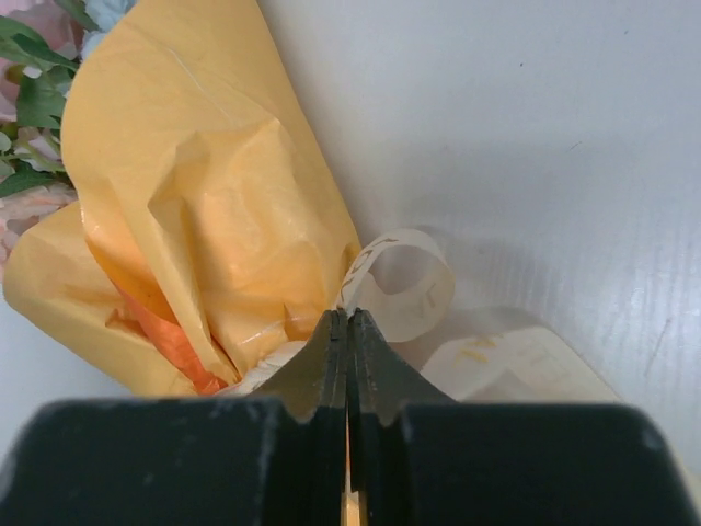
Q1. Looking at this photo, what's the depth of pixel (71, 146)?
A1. 17.0 cm

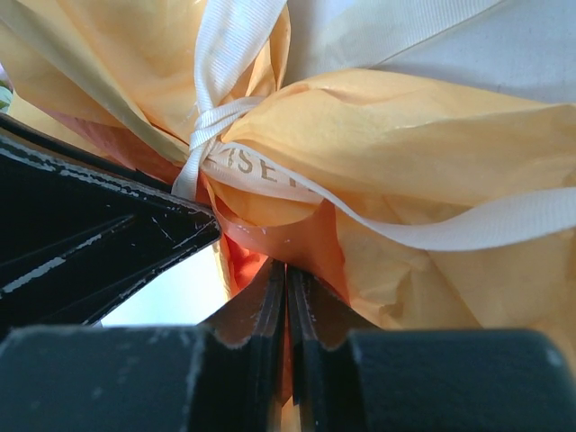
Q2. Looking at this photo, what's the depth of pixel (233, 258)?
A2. 15.7 cm

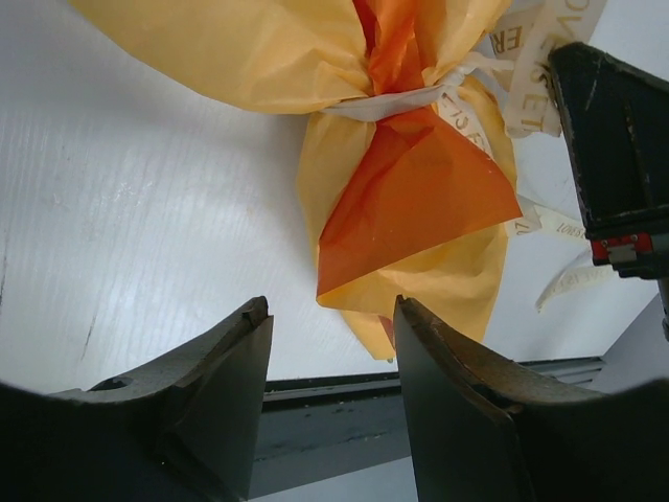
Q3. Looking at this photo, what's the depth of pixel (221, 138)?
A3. 19.9 cm

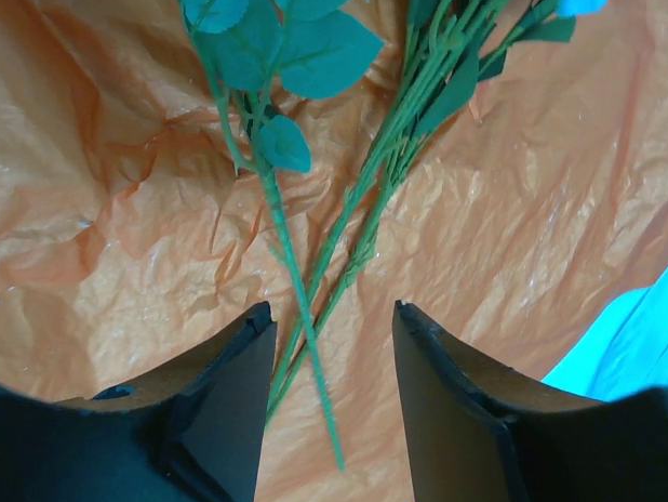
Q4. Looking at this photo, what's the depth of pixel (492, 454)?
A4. 5.4 cm

